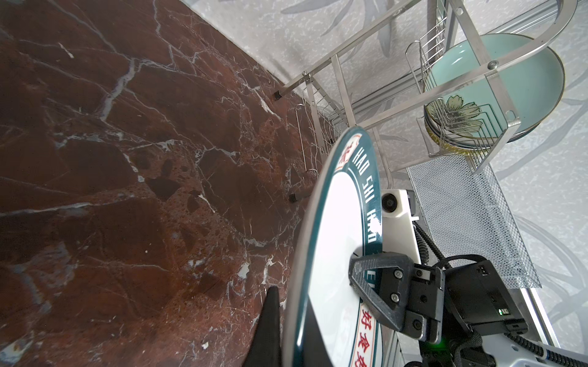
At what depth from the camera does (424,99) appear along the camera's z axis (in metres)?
0.29

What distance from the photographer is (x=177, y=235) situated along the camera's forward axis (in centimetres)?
20.5

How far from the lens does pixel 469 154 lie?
0.46m

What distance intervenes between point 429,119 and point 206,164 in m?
0.46

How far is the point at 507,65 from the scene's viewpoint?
9.88 inches

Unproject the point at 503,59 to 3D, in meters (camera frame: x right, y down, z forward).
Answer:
(0.258, -0.142, 0.253)

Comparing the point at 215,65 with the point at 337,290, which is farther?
the point at 215,65

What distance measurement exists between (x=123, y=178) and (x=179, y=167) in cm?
5.3

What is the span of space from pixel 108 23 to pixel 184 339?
0.975 feet

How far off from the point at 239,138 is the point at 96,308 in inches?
9.38

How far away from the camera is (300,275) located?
71 mm

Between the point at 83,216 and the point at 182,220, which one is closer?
the point at 83,216

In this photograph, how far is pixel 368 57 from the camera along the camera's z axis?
0.58 m

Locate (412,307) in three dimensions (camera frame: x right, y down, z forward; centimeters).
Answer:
(11.7, 11.5, 20.2)

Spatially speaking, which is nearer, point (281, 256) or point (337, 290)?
point (337, 290)

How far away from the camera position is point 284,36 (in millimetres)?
449

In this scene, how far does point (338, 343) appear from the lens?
0.526ft

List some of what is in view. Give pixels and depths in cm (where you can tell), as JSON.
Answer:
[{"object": "steel dish rack", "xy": [471, 63]}, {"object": "plate", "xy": [334, 238], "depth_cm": 15.9}]
